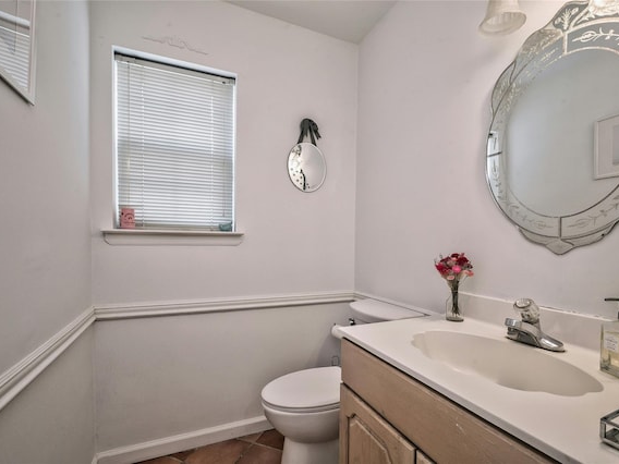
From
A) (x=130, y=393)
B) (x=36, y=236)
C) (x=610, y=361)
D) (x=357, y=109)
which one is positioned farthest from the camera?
(x=357, y=109)

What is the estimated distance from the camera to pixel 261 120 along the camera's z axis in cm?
185

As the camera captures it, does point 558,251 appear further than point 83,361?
No

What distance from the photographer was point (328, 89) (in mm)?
2033

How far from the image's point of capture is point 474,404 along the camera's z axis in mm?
574

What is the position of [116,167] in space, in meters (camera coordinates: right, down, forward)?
(-1.04, -0.35, 1.60)

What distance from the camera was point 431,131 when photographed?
1.47 m

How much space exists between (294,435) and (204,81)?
1995 mm

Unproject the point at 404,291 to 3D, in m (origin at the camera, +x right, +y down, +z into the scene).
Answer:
(0.53, 0.33, 1.61)

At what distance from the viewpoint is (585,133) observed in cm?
87

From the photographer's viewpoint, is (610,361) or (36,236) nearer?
(610,361)

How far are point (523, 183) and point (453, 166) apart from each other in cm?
34

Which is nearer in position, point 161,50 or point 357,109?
point 161,50

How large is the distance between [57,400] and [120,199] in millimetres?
974

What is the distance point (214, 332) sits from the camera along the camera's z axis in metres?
1.75

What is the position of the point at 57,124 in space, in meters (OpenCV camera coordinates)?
(-0.90, -0.38, 1.07)

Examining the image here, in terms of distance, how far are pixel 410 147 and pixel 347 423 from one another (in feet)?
4.44

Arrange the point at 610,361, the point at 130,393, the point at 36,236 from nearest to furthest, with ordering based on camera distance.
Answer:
the point at 610,361 < the point at 36,236 < the point at 130,393

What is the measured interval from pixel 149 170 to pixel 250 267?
0.80 m

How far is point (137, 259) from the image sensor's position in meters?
1.61

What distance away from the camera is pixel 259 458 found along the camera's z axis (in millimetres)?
1609

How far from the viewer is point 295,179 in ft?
6.36

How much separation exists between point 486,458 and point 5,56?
1399mm
